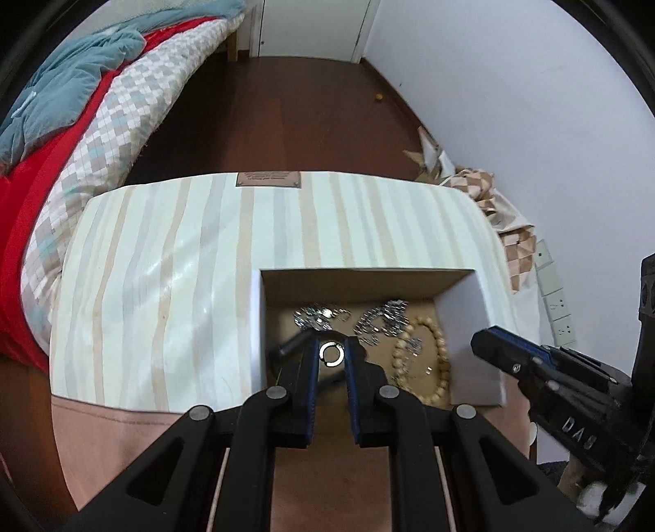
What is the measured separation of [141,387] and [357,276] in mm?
208

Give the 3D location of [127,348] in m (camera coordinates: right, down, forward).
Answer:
(-0.183, 0.063, 0.166)

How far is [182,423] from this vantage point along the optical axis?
62mm

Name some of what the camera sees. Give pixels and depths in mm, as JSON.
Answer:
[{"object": "watch", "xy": [292, 344], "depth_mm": 172}]

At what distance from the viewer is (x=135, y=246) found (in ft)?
0.67

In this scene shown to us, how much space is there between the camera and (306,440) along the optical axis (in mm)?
67

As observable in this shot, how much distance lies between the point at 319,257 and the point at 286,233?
41mm

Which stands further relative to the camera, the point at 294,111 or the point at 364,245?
the point at 294,111

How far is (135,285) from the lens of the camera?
0.621ft

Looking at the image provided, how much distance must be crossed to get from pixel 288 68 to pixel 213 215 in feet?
5.87

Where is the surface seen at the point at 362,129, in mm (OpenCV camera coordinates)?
(162, -744, 1092)

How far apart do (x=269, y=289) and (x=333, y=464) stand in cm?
15.6

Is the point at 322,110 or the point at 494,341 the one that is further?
the point at 322,110

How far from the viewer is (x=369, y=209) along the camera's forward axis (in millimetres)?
279

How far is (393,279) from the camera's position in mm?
187

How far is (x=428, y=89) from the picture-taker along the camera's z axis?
98.8 cm

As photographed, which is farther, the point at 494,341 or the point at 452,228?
the point at 452,228

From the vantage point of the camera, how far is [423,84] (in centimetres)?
100.3
